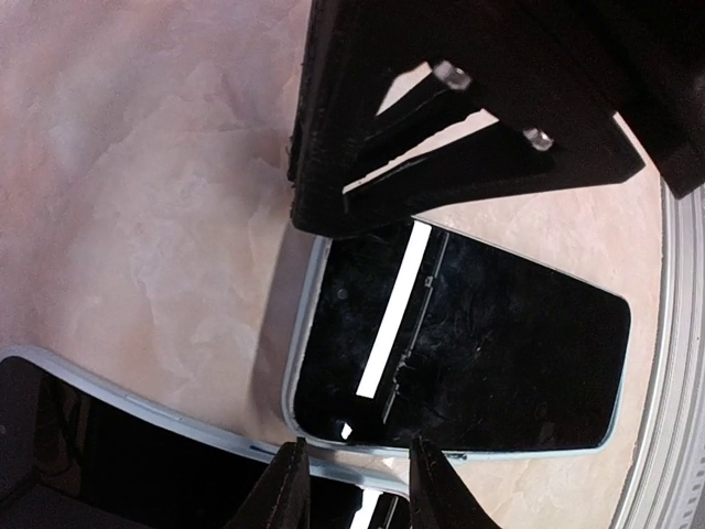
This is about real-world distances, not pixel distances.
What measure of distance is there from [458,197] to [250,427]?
0.092m

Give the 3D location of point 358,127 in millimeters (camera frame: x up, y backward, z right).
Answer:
(23, -62, 1)

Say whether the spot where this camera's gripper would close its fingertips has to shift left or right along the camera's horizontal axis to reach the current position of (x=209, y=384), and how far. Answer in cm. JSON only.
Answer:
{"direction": "left", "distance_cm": 4.6}

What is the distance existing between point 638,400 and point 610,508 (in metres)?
0.064

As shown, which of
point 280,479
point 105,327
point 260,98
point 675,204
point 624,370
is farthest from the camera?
point 675,204

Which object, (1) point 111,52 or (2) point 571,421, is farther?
(2) point 571,421

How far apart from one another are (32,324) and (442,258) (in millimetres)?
140

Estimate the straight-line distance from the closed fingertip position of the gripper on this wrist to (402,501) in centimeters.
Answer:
3.7

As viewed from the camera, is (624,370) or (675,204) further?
(675,204)

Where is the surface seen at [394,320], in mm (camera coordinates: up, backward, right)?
(-17, -120, 13)

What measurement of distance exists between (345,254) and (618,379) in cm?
14.1

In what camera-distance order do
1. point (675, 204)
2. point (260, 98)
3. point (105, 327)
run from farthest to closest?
point (675, 204)
point (260, 98)
point (105, 327)

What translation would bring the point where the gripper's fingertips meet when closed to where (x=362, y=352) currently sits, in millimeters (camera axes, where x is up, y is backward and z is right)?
(24, -22, 2)

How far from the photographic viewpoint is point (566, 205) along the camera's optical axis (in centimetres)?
16.4

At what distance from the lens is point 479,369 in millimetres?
124

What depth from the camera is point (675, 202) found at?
0.200 metres

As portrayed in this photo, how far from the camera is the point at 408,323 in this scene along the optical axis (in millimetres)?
120

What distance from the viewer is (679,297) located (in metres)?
0.187

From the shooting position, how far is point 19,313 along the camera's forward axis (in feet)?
0.315

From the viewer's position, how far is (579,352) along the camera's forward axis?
14.0cm

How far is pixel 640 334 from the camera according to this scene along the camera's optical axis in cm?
17.1

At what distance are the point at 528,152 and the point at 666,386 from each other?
8.47 inches

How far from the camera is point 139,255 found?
111mm

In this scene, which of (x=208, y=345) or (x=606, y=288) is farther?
(x=606, y=288)

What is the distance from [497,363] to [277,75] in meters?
0.131

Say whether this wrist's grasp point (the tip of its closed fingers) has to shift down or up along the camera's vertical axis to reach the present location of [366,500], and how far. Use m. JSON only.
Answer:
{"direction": "down", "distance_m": 0.025}

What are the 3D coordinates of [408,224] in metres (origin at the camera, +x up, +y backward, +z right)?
(0.013, -0.124, 0.018)
